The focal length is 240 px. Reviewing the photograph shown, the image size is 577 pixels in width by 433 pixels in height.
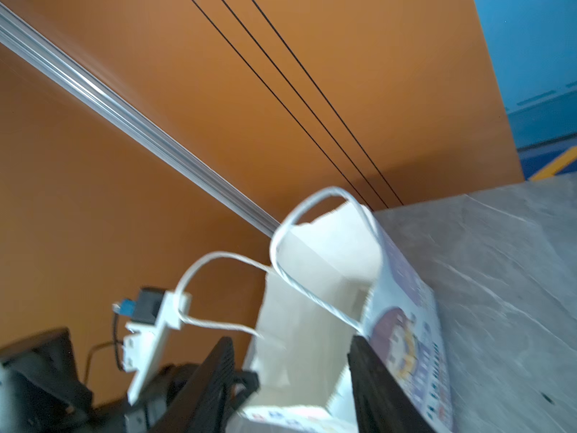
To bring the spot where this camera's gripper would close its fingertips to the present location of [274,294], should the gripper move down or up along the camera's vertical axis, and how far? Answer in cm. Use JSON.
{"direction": "down", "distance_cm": 4.6}

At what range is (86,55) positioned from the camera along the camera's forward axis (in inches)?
18.65

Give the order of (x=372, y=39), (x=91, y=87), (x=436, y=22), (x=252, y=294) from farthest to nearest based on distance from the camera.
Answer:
(x=252, y=294) → (x=91, y=87) → (x=372, y=39) → (x=436, y=22)

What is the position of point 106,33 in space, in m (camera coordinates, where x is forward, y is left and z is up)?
(0.420, 0.318, 0.301)

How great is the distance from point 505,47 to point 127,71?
24.05 inches

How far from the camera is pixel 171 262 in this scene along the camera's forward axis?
1.979ft

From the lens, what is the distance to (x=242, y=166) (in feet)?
2.034

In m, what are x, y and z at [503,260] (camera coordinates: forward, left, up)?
(0.372, -0.331, -0.063)

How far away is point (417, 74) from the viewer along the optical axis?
1.066ft

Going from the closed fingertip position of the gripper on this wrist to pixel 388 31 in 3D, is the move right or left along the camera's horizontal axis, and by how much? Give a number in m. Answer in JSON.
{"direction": "right", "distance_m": 0.125}

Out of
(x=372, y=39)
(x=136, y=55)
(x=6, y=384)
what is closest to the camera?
(x=6, y=384)

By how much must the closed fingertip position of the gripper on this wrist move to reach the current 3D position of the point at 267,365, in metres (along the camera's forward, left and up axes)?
(0.180, 0.024, -0.107)

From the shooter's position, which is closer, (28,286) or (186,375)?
(186,375)

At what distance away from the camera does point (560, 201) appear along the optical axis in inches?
14.09

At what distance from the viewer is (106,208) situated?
53.1cm

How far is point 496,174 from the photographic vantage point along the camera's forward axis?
16.18 inches

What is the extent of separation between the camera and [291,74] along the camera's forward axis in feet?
1.251

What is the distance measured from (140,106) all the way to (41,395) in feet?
1.737

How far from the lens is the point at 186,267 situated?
624 mm

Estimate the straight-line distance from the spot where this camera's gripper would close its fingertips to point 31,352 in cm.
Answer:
22.9

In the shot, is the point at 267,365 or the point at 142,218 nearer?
the point at 267,365

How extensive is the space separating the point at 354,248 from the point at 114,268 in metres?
0.504

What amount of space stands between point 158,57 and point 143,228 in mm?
343

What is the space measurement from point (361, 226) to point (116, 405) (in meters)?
0.294

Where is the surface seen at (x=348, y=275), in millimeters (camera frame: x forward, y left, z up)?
(421, -104, -95)

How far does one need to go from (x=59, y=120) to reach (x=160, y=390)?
561mm
